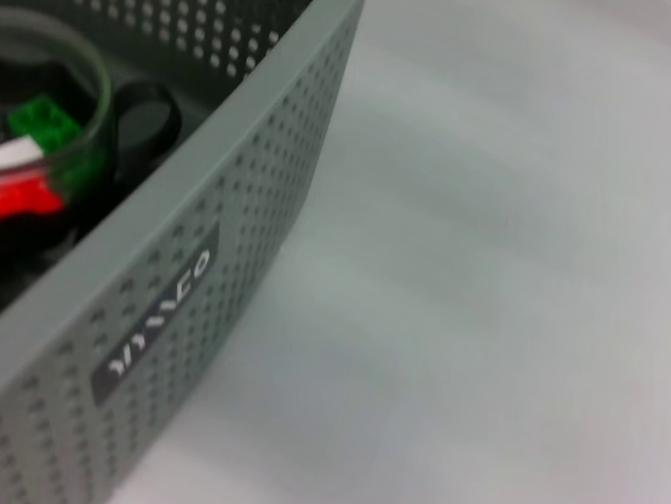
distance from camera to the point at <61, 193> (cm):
22.5
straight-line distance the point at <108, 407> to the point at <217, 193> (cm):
6.5
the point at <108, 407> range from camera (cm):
19.8
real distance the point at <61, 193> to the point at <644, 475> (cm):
25.7
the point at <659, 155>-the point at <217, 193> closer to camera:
point at <217, 193>
